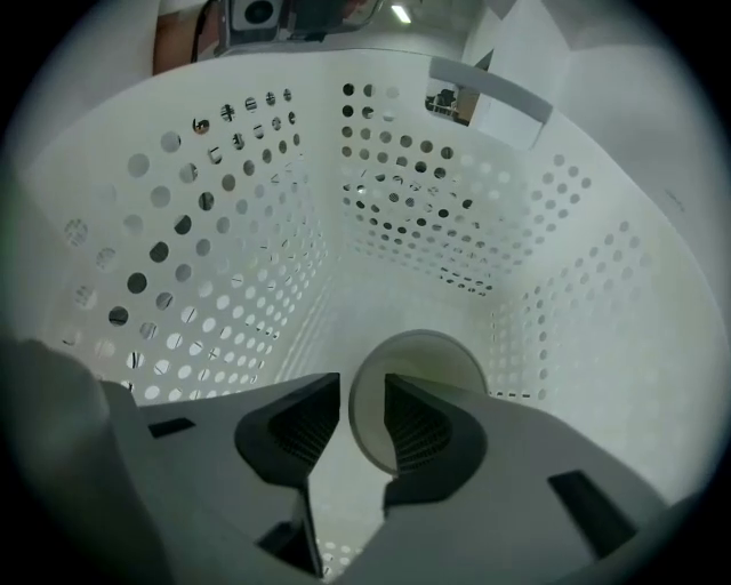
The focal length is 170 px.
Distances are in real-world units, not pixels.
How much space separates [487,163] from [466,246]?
77mm

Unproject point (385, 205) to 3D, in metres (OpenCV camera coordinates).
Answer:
(0.020, -0.076, 0.147)

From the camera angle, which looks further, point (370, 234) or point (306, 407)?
point (370, 234)

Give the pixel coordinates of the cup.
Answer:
[440,353]

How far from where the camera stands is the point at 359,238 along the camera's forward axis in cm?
19.0

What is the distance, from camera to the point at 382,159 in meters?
0.115

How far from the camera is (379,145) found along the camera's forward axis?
107 millimetres

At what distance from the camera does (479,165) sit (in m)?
0.092

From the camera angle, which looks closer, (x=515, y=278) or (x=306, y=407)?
(x=306, y=407)

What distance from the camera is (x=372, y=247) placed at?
7.66 inches

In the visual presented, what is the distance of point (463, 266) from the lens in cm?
16.9

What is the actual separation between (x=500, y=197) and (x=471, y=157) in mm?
39

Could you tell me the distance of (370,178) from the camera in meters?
0.131

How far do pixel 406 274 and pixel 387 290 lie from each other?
0.099ft

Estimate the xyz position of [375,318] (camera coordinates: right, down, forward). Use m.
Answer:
(0.013, 0.035, 0.199)

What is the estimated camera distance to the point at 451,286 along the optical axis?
0.196 m

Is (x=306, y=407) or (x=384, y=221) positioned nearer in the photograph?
(x=306, y=407)

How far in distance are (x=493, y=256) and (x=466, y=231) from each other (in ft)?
0.135
